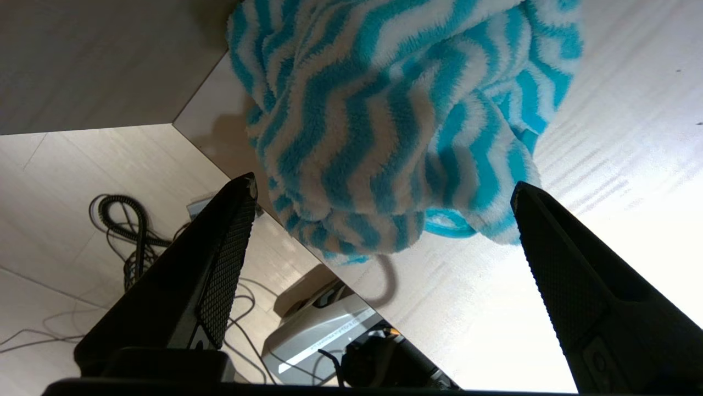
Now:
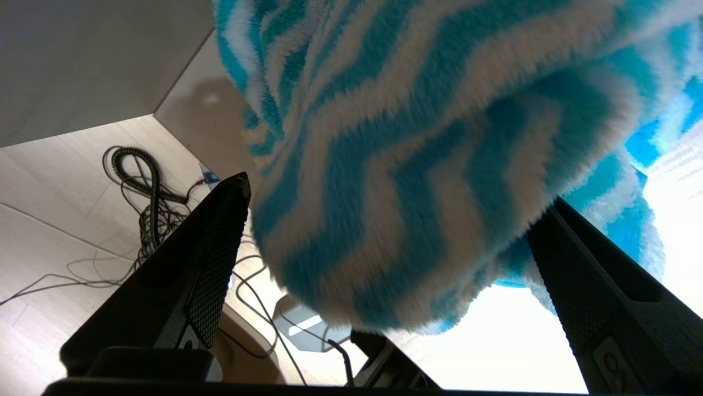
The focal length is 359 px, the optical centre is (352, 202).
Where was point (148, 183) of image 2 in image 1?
[134, 230]
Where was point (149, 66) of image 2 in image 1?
[175, 81]
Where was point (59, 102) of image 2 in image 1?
[114, 100]
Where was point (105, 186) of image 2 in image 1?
[90, 235]
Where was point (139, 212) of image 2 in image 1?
[124, 259]
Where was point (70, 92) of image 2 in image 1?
[123, 93]
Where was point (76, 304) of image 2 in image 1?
[49, 365]
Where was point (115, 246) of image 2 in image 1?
[96, 297]
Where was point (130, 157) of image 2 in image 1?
[118, 204]
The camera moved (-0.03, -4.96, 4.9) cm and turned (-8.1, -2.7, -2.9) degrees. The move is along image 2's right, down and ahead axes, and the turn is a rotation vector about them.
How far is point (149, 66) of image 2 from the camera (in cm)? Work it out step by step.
Match in image 1: (175, 81)
Lens distortion: small
Without the rotation = (175, 81) rotated by (8.1, 2.7, 2.9) degrees = (193, 16)
Disparity in y = 16 − 66 = -50 px
Pixels from centre = 16 − 202 = -186 px
Depth = (focal length × move down − pixels from centre × move ahead) / disparity = (359 × (-4.96) − (-186) × 4.9) / (-50) = (-1780.64 − (-911.4)) / (-50) = -869.24 / (-50) = 17.4 cm
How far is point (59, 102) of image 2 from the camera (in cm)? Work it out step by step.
Match in image 1: (114, 100)
Lens distortion: small
Without the rotation = (114, 100) rotated by (8.1, 2.7, 2.9) degrees = (133, 34)
Disparity in x = 133 − 59 = 74 px
Pixels from centre = 133 − 352 = -219 px
Depth = (focal length × move right − pixels from centre × move ahead) / disparity = (359 × (-0.03) − (-219) × 4.9) / 74 = (-10.77 − (-1073.1)) / 74 = 1062.33 / 74 = 14.4 cm
